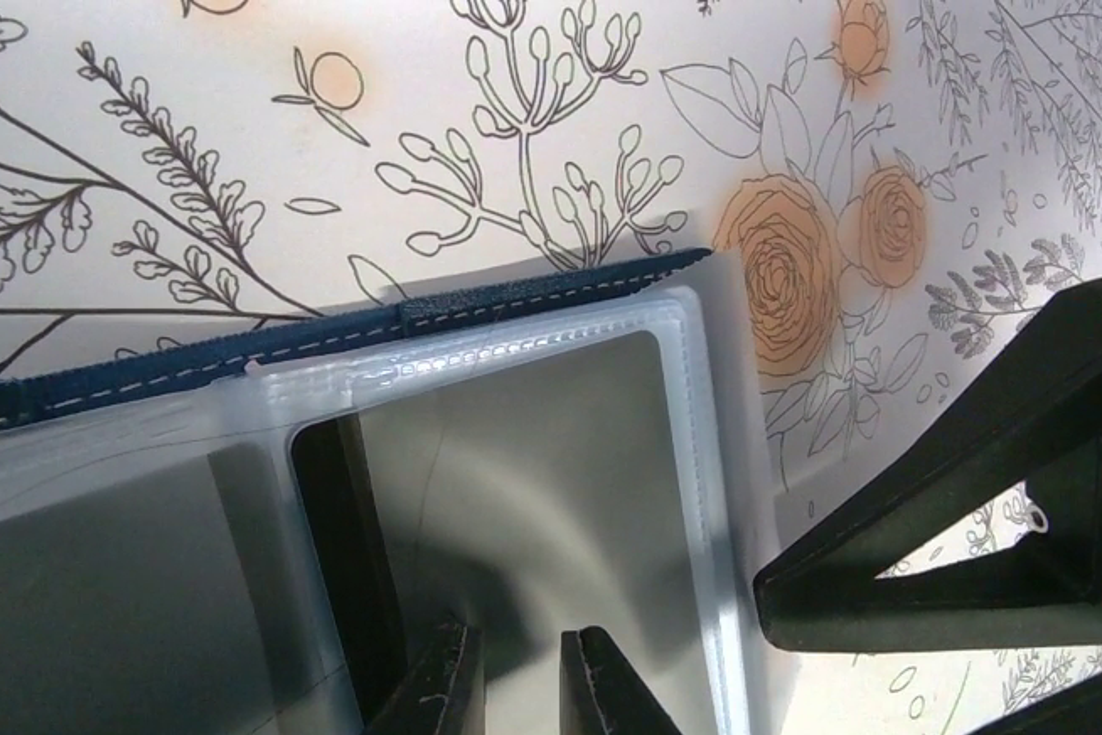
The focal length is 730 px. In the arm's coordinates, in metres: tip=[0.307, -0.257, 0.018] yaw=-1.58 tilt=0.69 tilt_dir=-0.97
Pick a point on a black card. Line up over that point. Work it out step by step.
Black card: at (346, 541)
Where the gripper would land: (507, 655)
Gap right in the image ≈ -0.021 m
Gap up in the image ≈ 0.018 m
Image right, in the arm's axes = (cos(yaw), sin(yaw)) = (cos(-1.58), sin(-1.58)) = (-0.009, -1.000)
Image up, in the arm's axes = (-sin(yaw), cos(yaw)) = (1.000, -0.009)
Move = gap right · image right + gap up · image up = -0.021 · (-0.009, -1.000) + 0.018 · (1.000, -0.009) = (0.018, 0.021) m
Goal = tip + move = (0.307, -0.257) + (0.018, 0.021) = (0.325, -0.236) m
Distance to move = √(0.018² + 0.021²) = 0.028 m
Already lined up (within 0.02 m)? 0.028 ≥ 0.02, so no
